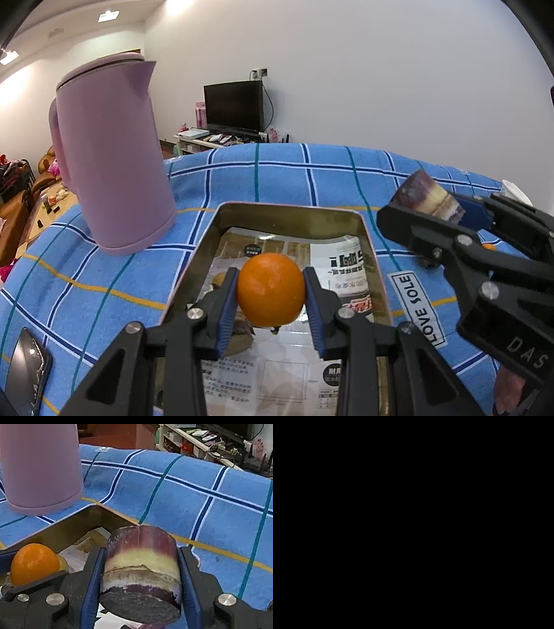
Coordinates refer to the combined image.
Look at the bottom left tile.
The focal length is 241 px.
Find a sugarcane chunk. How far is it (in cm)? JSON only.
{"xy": [142, 574], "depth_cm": 9.0}
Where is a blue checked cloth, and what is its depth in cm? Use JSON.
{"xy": [253, 504], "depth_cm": 29.4}
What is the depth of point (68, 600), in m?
0.077
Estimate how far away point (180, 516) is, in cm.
30.9
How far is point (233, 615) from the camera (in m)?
0.067
